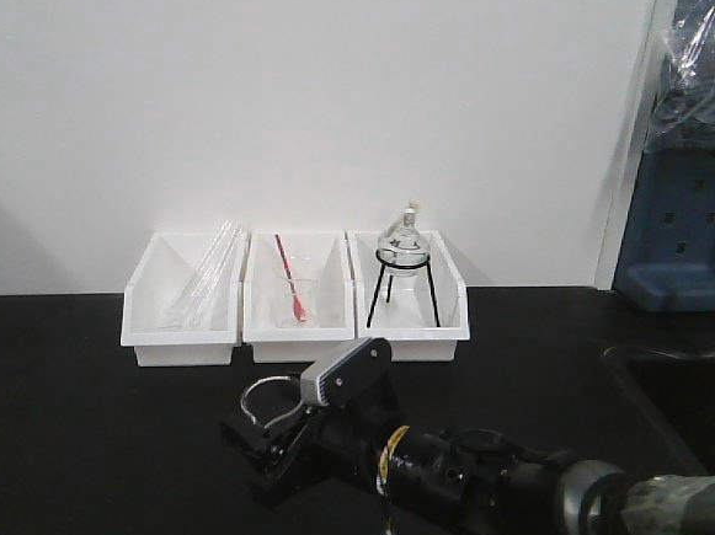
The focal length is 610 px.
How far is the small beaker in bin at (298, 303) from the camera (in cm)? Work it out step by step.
Opposite edges: (277, 303), (320, 303)
Real size ≈ 7.0 cm
Size in the image = 320 - 277 = 43 px
Depth = focal length * real size / size in the image = 610 * 7.0 / 43 = 99.3 cm
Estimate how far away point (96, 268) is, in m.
1.035
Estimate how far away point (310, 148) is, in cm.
95.9
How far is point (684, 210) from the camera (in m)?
0.989
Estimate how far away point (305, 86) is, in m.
0.919
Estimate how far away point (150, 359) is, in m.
0.854
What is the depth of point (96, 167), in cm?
96.4
